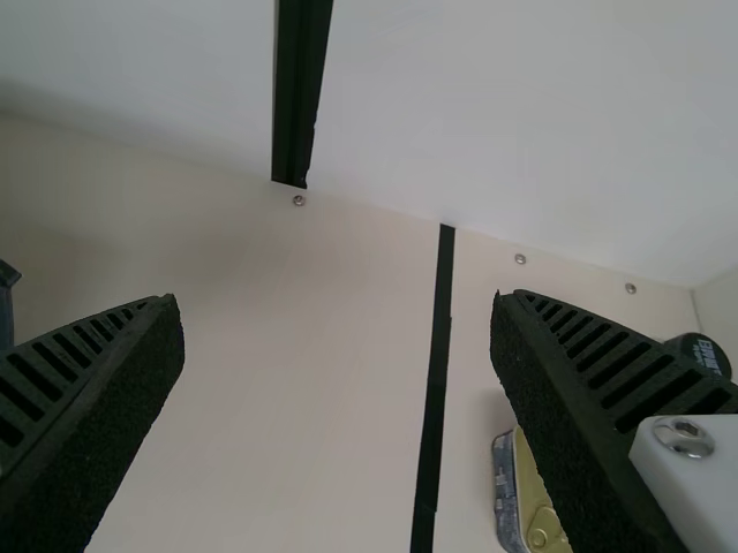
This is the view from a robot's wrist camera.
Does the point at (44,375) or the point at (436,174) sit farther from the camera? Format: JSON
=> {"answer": "point at (436,174)"}
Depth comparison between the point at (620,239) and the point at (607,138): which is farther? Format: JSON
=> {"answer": "point at (620,239)"}
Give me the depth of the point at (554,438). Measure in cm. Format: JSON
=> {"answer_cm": 7.9}
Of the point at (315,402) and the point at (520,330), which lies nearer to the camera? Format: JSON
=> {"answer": "point at (520,330)"}
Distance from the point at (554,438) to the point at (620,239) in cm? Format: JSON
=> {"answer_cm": 48.7}
